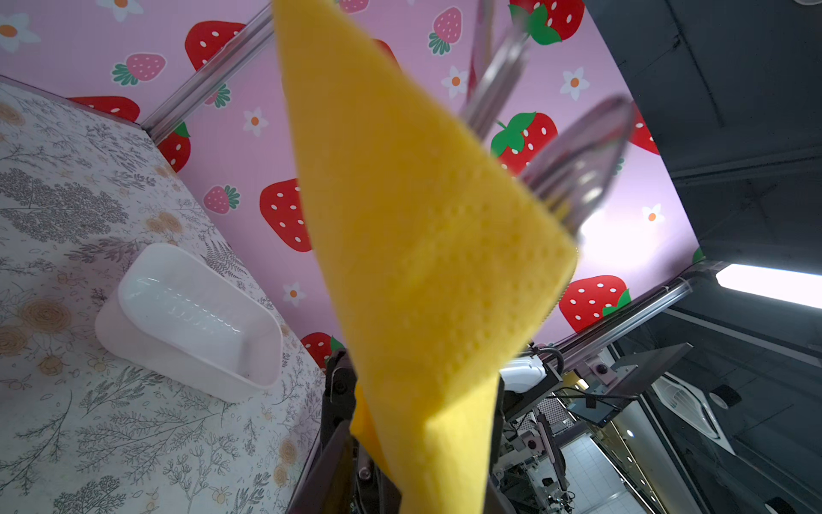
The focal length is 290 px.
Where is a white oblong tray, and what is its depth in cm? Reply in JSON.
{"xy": [191, 320], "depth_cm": 46.0}
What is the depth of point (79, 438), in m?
0.277
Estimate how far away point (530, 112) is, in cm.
64.9
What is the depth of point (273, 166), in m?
0.700
